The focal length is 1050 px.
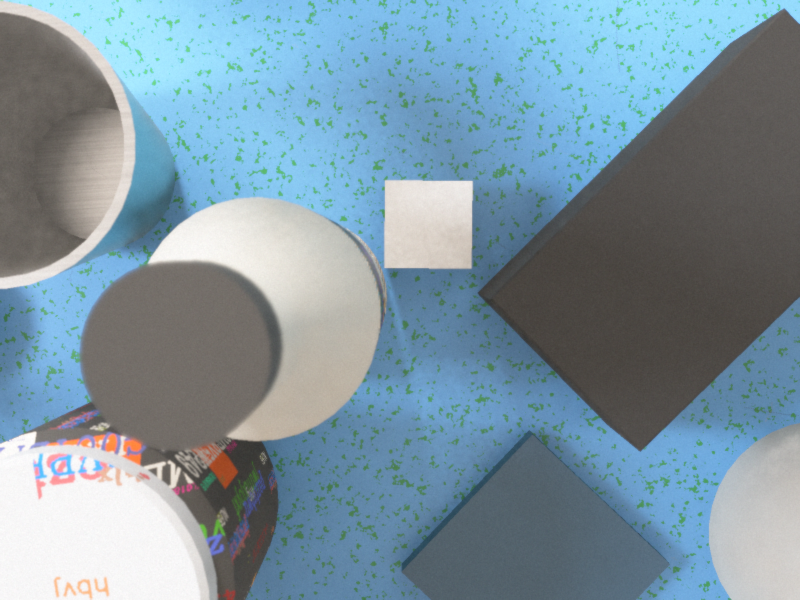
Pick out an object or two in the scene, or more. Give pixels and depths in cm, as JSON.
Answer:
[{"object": "bottle", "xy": [235, 330], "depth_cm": 16.4}, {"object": "cup", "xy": [70, 152], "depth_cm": 38.9}]

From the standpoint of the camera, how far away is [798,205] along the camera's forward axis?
0.338 m

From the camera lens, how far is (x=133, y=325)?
0.164 metres

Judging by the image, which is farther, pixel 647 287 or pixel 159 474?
pixel 647 287

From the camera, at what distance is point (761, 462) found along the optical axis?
37.8cm

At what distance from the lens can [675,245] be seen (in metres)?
0.338

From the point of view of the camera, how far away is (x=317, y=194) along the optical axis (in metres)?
0.394

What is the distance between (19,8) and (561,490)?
24.4 centimetres

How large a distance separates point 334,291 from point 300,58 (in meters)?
0.182

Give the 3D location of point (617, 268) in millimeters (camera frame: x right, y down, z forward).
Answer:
(70, -10, 338)

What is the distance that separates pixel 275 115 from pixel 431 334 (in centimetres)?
10.1

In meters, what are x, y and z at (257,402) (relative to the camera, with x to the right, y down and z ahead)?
(-0.022, 0.016, 0.165)

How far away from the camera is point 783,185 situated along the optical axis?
0.337m

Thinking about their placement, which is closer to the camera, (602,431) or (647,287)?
(647,287)

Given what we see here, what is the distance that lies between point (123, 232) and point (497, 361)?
149 mm

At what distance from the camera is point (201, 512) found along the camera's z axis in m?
0.287

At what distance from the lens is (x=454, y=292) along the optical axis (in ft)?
1.296

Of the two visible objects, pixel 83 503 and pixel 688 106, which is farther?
pixel 688 106
